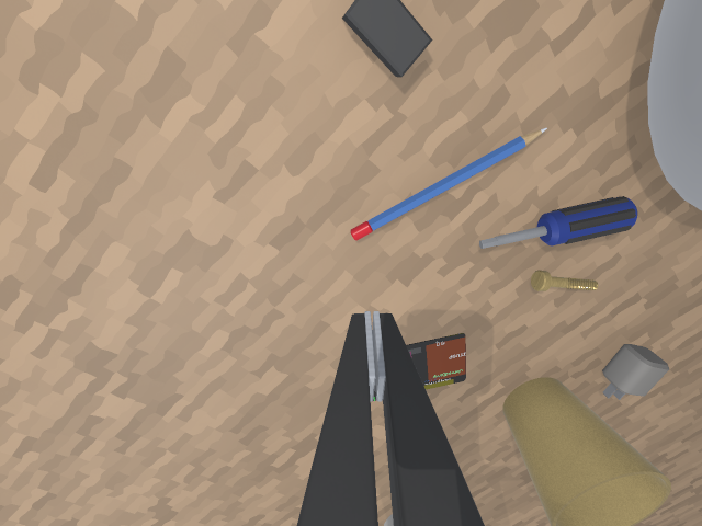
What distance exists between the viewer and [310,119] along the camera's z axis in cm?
19.0

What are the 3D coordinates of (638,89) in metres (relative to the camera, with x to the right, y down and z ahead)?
(0.167, -0.101, 0.205)

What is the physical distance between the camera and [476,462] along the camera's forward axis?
1.199 ft

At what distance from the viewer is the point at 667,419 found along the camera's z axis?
37.2cm

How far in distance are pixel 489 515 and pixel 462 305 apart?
32.4cm

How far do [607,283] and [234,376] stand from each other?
295 millimetres

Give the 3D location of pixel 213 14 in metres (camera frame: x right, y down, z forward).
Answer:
(-0.064, -0.115, 0.164)

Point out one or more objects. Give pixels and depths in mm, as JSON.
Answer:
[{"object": "charger", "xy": [633, 372], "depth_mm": 291}, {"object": "cup", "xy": [580, 459], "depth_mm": 243}, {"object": "screwdriver", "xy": [576, 224], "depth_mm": 217}, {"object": "card", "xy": [439, 361], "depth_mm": 287}, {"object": "pencil", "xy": [444, 184], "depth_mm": 209}, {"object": "bolt", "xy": [545, 281], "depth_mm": 245}]

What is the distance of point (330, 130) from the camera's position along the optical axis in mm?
194

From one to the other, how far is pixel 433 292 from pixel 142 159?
0.654ft

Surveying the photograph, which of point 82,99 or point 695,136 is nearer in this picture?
point 82,99

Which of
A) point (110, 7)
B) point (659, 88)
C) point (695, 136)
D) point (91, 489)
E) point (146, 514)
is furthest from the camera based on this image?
point (146, 514)

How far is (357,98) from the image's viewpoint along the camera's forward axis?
188 millimetres

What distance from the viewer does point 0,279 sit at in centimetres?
21.0

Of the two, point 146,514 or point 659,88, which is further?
point 146,514

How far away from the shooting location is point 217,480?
32.5 cm

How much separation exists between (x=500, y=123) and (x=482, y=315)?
0.139 meters

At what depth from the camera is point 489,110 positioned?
20.0cm
